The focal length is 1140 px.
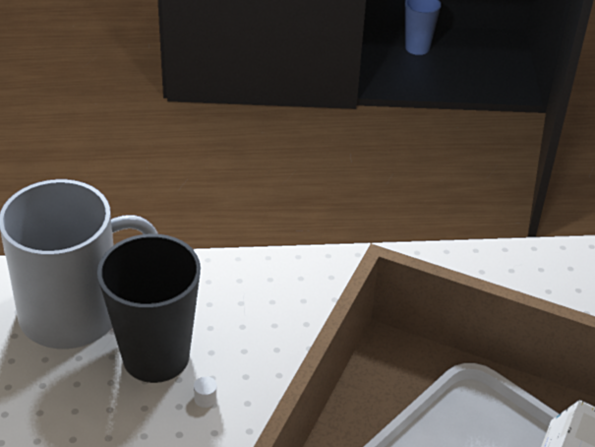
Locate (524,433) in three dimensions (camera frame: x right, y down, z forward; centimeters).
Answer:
(16.8, 15.5, 84.6)

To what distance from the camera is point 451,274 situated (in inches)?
34.12

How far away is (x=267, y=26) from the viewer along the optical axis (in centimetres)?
214.7

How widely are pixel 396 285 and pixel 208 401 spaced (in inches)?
6.72

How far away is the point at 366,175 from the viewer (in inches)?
83.94

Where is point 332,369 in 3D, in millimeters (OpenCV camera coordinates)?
(26, 108, 848)

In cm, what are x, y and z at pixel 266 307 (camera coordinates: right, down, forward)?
(-2.6, 6.9, 93.7)

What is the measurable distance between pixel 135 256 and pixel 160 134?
136.2 centimetres

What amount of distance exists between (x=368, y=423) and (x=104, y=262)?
0.749 ft

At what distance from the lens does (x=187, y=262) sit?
85.2 cm

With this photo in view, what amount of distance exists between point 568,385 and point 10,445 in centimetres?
42.2

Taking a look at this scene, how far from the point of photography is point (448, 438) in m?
0.840

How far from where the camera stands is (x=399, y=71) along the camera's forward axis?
7.707ft

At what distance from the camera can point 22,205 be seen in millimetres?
880

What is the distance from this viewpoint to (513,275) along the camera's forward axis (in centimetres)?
97.4

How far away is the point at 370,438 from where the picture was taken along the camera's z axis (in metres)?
0.841
